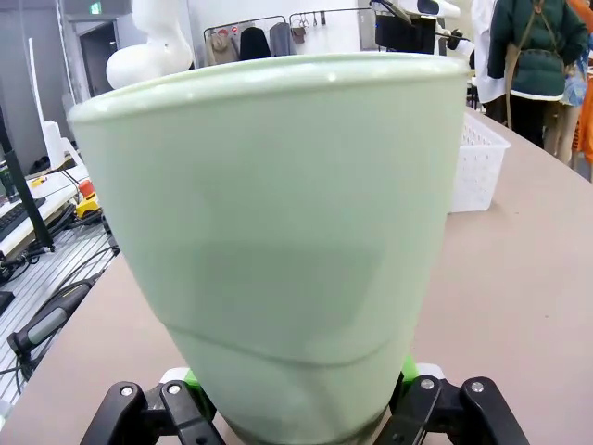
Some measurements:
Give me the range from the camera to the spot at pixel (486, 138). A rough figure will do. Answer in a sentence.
It's about 0.3 m away.
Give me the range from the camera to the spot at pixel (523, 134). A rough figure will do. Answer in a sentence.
It's about 1.5 m away.
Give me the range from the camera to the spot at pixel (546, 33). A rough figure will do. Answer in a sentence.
It's about 1.1 m away.
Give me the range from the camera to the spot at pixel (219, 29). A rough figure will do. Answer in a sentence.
It's about 3.3 m away.
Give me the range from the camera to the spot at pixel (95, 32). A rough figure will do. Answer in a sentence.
It's about 3.4 m away.
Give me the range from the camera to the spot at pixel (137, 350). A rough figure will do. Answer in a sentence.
It's about 0.2 m away.
